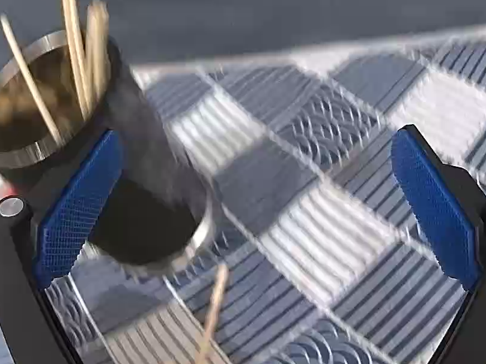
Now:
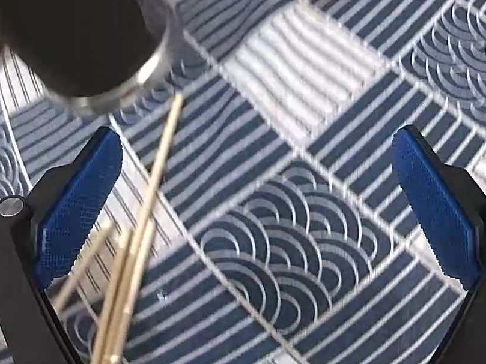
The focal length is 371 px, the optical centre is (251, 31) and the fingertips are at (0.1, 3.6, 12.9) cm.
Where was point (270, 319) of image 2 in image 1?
out of view
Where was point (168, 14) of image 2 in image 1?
[207, 191]
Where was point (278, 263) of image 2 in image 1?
out of view
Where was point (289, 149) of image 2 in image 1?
[317, 309]
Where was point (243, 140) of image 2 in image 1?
[278, 303]
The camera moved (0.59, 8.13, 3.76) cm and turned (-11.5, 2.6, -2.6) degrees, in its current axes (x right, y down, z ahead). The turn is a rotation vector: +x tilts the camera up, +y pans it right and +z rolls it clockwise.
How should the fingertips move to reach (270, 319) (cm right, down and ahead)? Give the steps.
Match in image 1: out of view, so can't triangulate
Estimated depth ≈ 13.3 cm
Right of the camera ≈ 0.9 cm
Down from the camera ≈ 13.4 cm
From the fingertips = (right, down, depth) − fingertips = (0.9, 13.4, 13.3) − (0.1, 3.6, 12.9) = (0.8, 9.8, 0.4) cm
Between the fingers? no
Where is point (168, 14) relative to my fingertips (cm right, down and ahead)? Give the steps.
Match in image 1: (207, 191)
Lens distortion: too large to triangulate
Estimated depth ≈ 24.7 cm
Right of the camera = (x − centre x) × depth / focal length = (168 − 251) × 24.7 / 371 = -5.5 cm
Down from the camera = (y − centre y) × depth / focal length = (14 − 31) × 24.7 / 371 = -1.1 cm
From the fingertips = (right, down, depth) − fingertips = (-5.5, -1.1, 24.7) − (0.1, 3.6, 12.9) = (-5.6, -4.7, 11.8) cm
Between the fingers? no
